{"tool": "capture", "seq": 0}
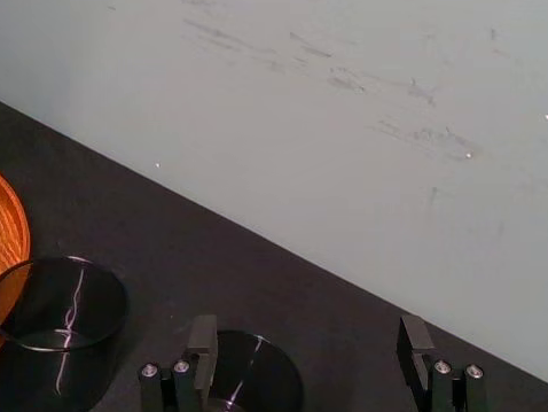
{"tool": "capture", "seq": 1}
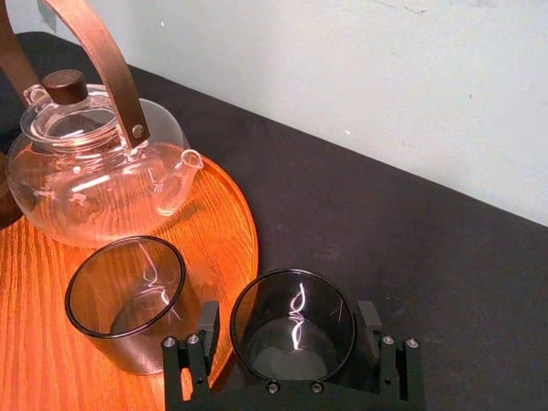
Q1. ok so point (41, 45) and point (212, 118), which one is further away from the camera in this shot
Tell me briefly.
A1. I think point (41, 45).

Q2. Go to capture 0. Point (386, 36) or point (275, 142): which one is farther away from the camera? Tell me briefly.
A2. That's point (275, 142).

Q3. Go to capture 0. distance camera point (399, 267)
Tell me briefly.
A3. 41.7 cm.

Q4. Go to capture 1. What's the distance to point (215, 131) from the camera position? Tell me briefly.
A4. It's 41.2 cm away.

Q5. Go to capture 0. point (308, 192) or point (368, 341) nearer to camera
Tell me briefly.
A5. That would be point (368, 341).

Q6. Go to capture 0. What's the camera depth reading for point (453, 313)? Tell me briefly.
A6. Maybe 41.5 cm.

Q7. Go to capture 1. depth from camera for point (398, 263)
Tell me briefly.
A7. It's roughly 26.7 cm from the lens.

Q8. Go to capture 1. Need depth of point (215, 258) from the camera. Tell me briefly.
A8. 27.2 cm from the camera.

